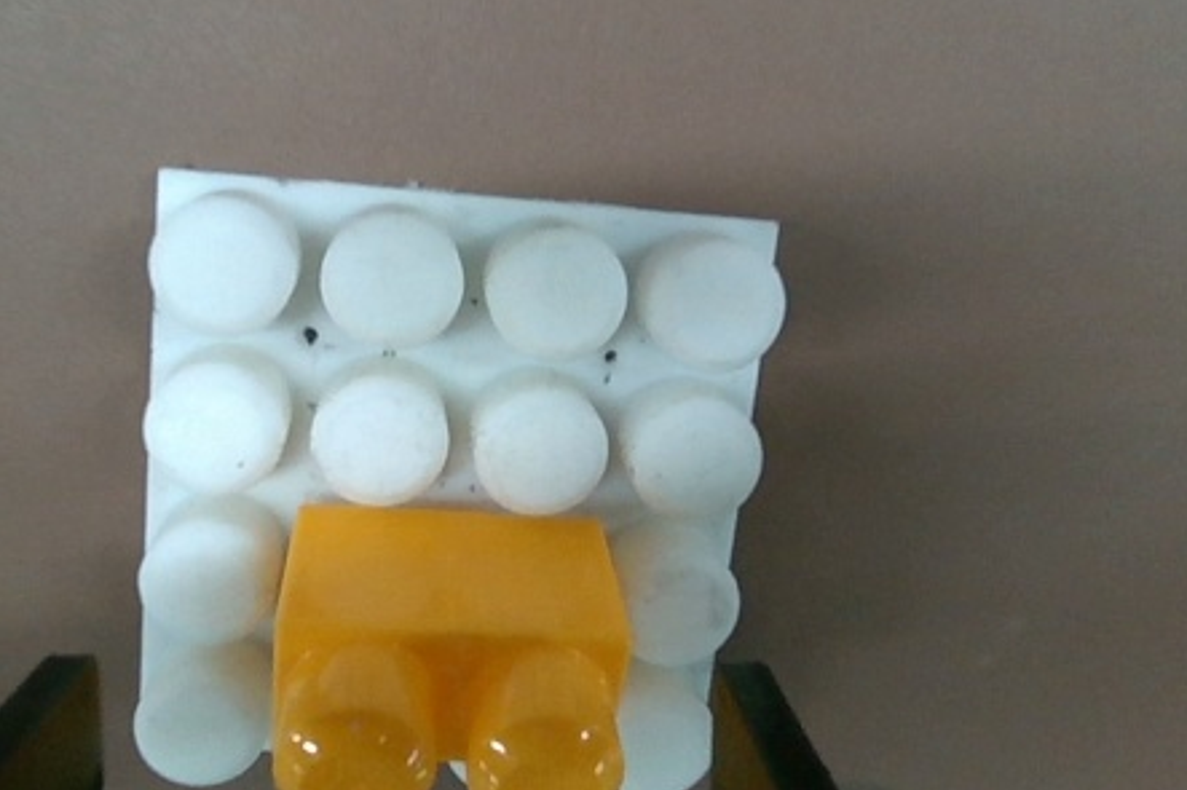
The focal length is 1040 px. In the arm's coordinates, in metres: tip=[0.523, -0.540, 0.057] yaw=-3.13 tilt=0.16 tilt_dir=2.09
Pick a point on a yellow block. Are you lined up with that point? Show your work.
Yellow block: at (454, 641)
Going straight down, the gripper lands at: (410, 634)
Offset right in the picture ≈ 0.007 m
Offset up in the picture ≈ -0.002 m
Picture right, in the arm's axes = (cos(yaw), sin(yaw)) = (cos(-3.13), sin(-3.13)) = (-1.000, -0.012)
Picture up, in the arm's axes = (-sin(yaw), cos(yaw)) = (0.012, -1.000)
Move = offset right * picture right + offset up * picture up = 0.007 * (-1.000, -0.012) + (-0.002) * (0.012, -1.000) = (-0.007, 0.002) m
Goal = tip + move = (0.523, -0.540) + (-0.007, 0.002) = (0.516, -0.538) m
Distance to move = sqrt((-0.007)^2 + 0.002^2) = 0.007 m
Lined up (within 0.02 m)? 0.007 < 0.02, so yes
